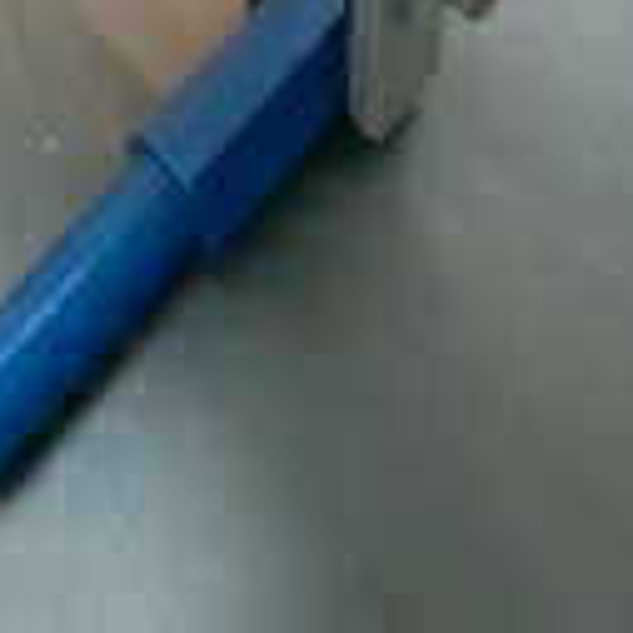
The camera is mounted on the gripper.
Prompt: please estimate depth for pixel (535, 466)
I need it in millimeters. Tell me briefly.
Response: The depth of pixel (535, 466) is 130mm.

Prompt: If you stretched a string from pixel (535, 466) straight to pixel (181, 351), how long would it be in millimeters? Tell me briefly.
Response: The estimated distance from pixel (181, 351) to pixel (535, 466) is 60mm.

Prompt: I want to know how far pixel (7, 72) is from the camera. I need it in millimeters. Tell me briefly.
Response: The range from the camera to pixel (7, 72) is 148mm.

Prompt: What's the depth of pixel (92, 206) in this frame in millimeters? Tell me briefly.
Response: Seen from the camera, pixel (92, 206) lies at a depth of 136mm.

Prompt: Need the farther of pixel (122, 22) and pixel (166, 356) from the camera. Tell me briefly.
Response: Between pixel (122, 22) and pixel (166, 356), the greater distance from the camera belongs to pixel (122, 22).

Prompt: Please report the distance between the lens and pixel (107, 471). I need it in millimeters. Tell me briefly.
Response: The estimated depth of pixel (107, 471) from the camera is 126mm.

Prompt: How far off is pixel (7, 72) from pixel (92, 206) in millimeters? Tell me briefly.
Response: The Euclidean distance from pixel (92, 206) to pixel (7, 72) measures 32mm.

